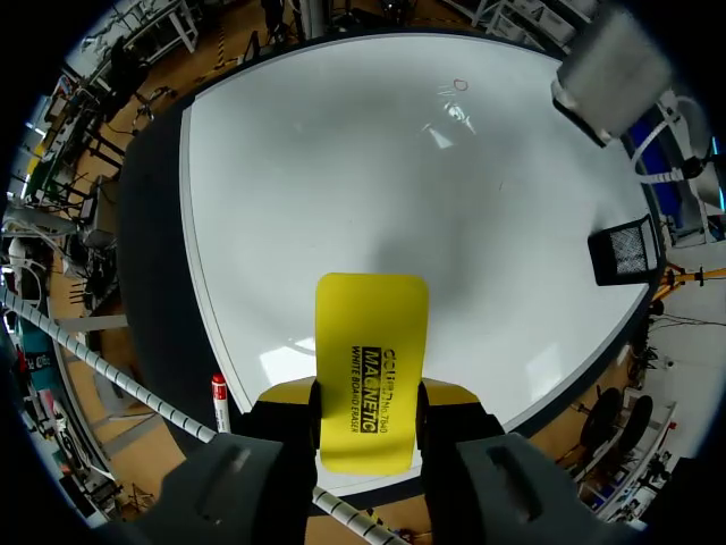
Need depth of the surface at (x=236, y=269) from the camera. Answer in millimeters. I'd say 206 mm.
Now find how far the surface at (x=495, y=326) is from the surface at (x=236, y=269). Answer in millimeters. roughly 260 mm
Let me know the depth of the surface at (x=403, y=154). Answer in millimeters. 218 mm.
